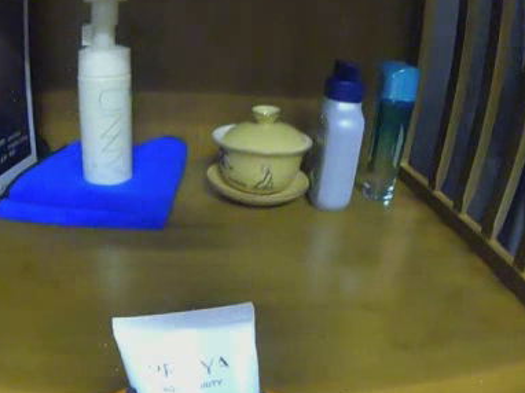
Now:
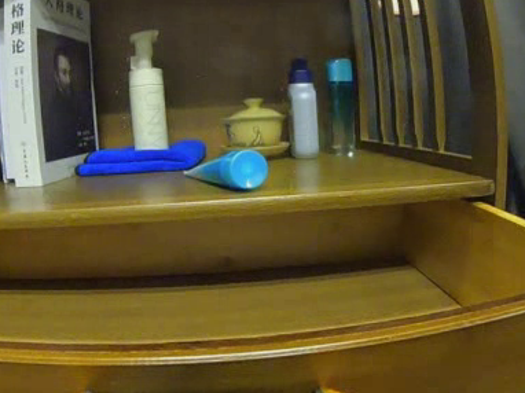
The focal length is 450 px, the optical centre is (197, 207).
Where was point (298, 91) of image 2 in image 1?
[338, 115]
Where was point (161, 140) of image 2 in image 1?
[120, 163]
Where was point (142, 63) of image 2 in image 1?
[99, 40]
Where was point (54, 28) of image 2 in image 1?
out of view
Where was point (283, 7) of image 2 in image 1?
out of view
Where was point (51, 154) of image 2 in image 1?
out of view
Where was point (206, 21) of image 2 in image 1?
out of view
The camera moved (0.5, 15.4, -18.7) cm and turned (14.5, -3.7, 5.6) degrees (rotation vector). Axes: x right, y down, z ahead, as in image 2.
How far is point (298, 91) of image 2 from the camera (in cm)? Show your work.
In image 1: (338, 115)
Lens distortion: too large to triangulate
Depth by eye ≈ 52.5 cm
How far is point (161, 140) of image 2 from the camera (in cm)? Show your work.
In image 1: (120, 163)
Lens distortion: too large to triangulate
Depth by eye ≈ 56.3 cm
